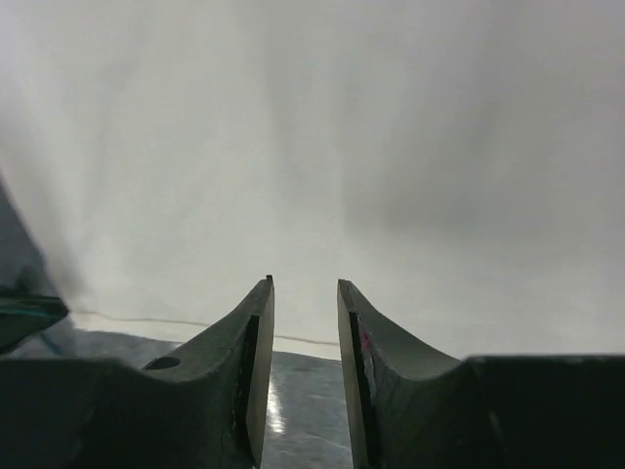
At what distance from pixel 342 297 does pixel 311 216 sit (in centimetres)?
7.1

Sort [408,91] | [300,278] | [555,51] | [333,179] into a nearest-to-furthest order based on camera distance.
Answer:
[555,51] < [408,91] < [333,179] < [300,278]

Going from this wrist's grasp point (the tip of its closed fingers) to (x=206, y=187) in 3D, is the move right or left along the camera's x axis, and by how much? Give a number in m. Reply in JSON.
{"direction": "left", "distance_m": 0.054}

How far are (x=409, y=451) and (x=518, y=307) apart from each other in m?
0.14

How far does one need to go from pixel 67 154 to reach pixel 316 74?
172 mm

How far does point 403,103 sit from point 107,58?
0.506 feet

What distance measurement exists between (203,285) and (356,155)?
0.13 meters

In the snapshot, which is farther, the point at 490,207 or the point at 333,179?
the point at 333,179

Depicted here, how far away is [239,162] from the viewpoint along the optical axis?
19.2 centimetres

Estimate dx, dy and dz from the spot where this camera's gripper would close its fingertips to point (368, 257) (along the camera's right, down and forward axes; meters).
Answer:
(0.030, -0.010, 0.038)

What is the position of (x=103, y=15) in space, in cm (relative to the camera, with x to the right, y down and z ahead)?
(-10.3, -10.9, 18.7)

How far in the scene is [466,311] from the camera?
7.06 inches

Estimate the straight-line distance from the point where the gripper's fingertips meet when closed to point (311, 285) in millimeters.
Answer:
58

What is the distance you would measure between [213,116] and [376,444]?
0.539ft

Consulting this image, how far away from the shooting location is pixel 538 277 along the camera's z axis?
160 millimetres

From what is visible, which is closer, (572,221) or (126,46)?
(572,221)

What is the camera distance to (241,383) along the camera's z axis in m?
0.08

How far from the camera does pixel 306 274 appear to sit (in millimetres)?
204

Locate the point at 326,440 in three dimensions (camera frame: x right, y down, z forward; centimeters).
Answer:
(1.1, 13.7, 25.4)

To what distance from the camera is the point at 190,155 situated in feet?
0.66

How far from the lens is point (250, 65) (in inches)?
6.70

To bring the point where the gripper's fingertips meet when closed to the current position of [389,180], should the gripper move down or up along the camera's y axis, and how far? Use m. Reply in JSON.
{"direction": "up", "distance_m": 0.045}

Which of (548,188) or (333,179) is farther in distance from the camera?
(333,179)

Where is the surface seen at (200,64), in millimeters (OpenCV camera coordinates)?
(-52, -80, 179)

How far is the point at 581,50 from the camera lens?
0.13 meters

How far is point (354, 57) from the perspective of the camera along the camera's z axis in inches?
6.02

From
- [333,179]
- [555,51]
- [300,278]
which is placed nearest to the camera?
[555,51]
